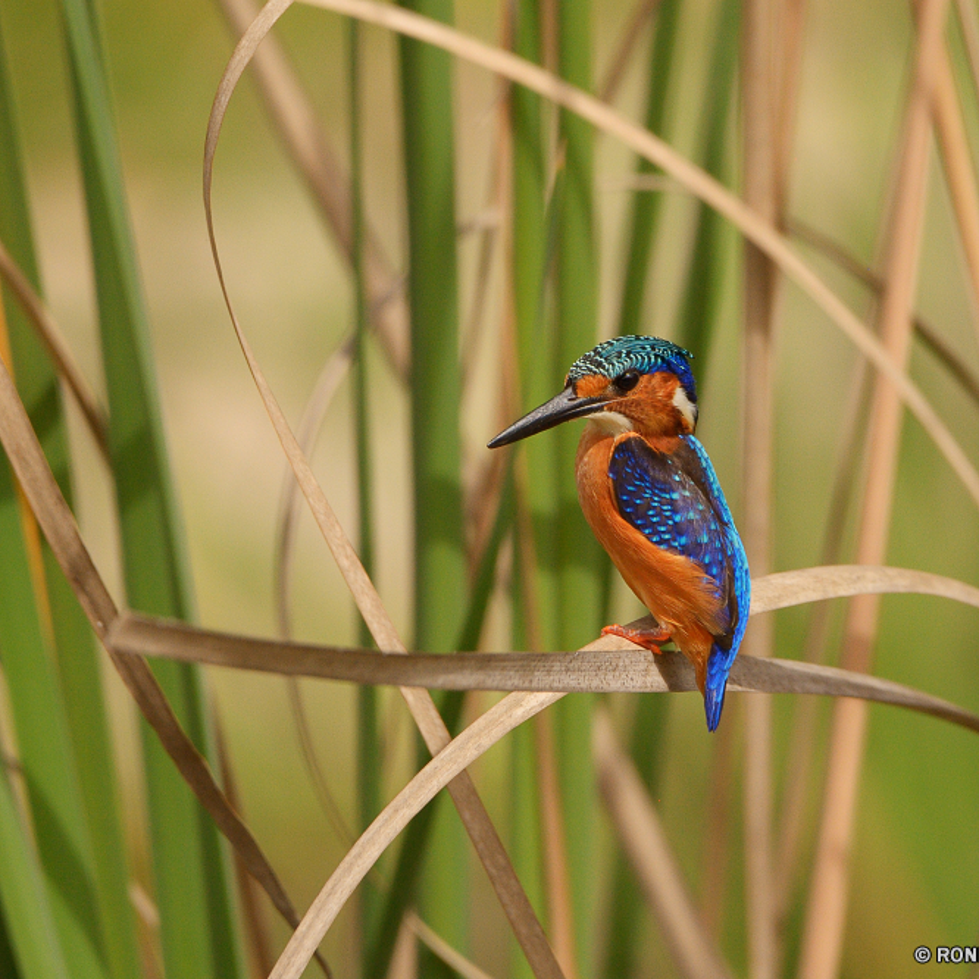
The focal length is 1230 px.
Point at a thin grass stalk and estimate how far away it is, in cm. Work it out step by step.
Location: (343, 544)
Edges: (225, 66), (541, 970)
Apparent size = sqrt((541 - 225)^2 + (970 - 66)^2) = 958 px
Real size ≈ 26.9 cm
Depth = focal length * real size / apparent size = 1230 * 26.9 / 958 = 34.5 cm
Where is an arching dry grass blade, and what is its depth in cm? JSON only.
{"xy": [638, 669], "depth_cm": 33.3}
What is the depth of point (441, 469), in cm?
41.1
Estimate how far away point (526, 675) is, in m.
0.308
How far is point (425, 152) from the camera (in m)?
0.395
